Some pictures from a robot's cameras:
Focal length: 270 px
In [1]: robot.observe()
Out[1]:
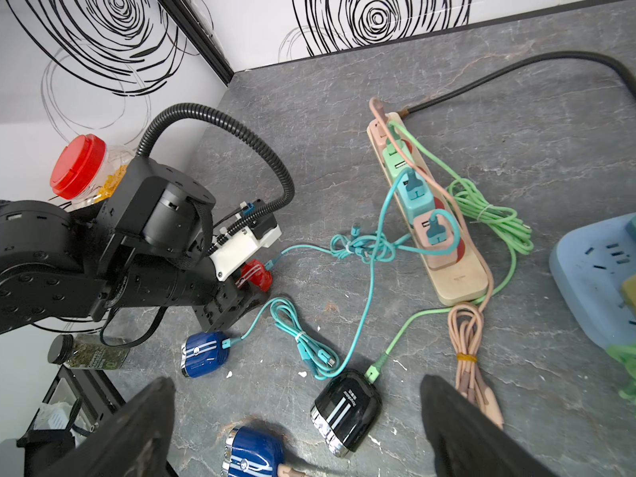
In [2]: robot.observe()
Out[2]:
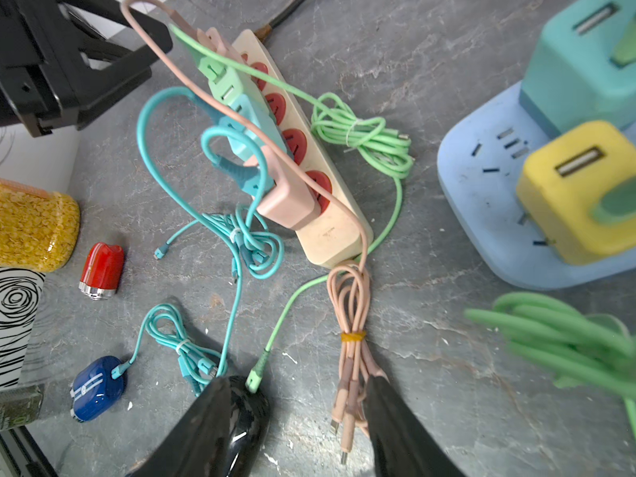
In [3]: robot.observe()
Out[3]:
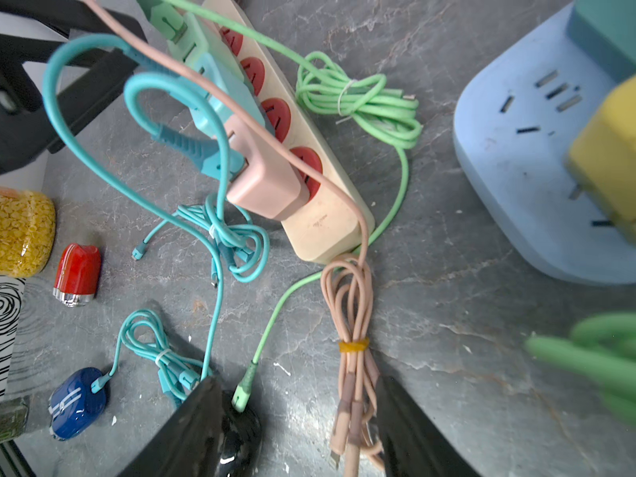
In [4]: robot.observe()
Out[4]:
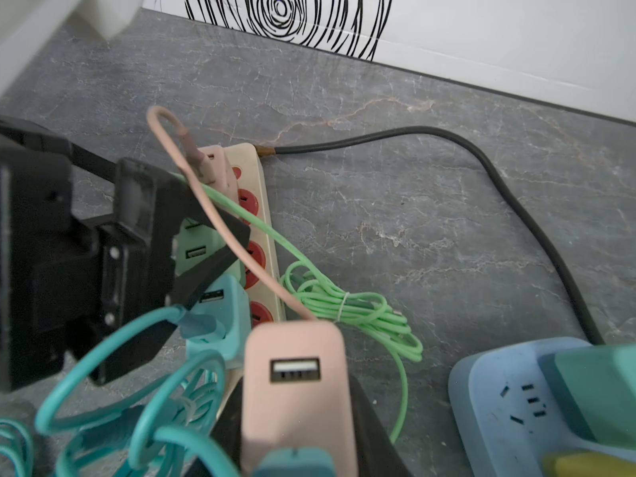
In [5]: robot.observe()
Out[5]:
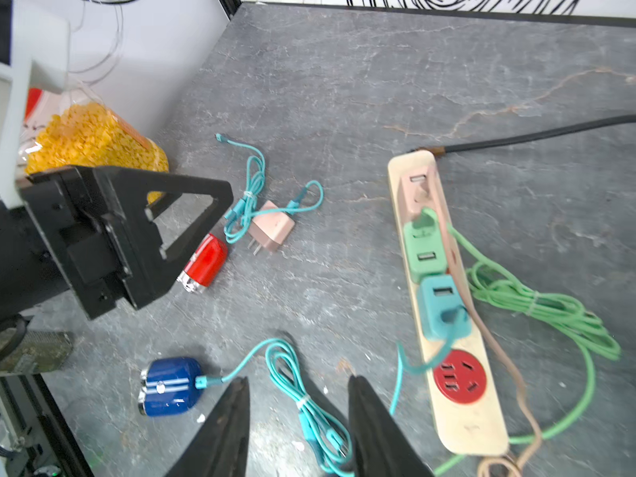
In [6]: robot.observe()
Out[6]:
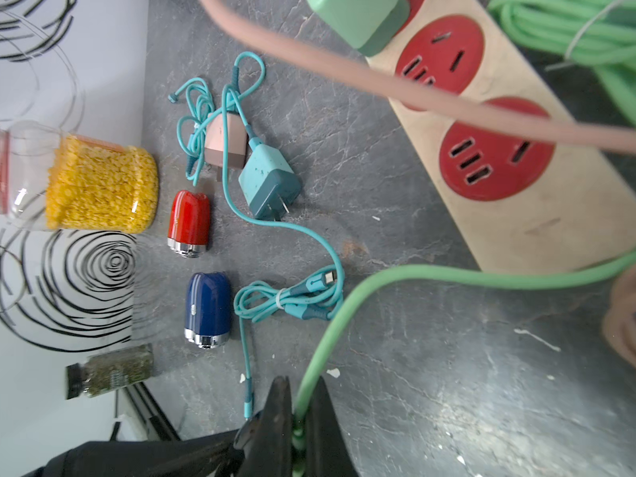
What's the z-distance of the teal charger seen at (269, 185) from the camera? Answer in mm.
199 mm
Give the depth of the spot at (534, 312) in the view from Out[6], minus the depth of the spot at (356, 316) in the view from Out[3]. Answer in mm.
-40 mm
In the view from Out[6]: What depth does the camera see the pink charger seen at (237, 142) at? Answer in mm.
249 mm
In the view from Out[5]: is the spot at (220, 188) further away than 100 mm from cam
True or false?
true
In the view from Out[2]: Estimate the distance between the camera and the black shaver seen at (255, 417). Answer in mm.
199 mm
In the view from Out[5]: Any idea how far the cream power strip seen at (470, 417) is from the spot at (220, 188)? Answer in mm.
243 mm
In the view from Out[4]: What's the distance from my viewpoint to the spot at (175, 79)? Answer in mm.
325 mm
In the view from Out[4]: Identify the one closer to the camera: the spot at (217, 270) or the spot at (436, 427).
the spot at (217, 270)
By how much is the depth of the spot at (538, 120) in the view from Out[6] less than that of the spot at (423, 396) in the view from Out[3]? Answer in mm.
52 mm
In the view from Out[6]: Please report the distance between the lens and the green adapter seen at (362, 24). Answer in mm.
120 mm
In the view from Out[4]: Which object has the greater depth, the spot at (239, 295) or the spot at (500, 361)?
the spot at (500, 361)
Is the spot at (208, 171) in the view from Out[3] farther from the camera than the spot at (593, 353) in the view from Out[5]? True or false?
false
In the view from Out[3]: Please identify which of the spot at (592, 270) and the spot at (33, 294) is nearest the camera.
the spot at (592, 270)
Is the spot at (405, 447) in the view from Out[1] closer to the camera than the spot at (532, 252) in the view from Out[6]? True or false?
false
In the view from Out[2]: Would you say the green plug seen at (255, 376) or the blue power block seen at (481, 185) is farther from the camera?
the green plug
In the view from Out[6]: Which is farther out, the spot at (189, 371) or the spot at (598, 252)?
the spot at (189, 371)
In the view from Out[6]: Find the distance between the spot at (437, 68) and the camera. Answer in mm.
121 mm
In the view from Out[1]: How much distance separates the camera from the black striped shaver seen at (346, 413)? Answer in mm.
268 mm
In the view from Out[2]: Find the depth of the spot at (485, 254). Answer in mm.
154 mm
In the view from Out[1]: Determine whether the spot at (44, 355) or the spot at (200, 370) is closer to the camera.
the spot at (200, 370)
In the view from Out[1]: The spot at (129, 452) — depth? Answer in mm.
67 mm
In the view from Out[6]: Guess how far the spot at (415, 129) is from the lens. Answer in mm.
129 mm
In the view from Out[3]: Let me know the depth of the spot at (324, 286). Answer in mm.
166 mm
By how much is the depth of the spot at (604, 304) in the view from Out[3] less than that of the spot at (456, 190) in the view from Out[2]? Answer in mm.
35 mm
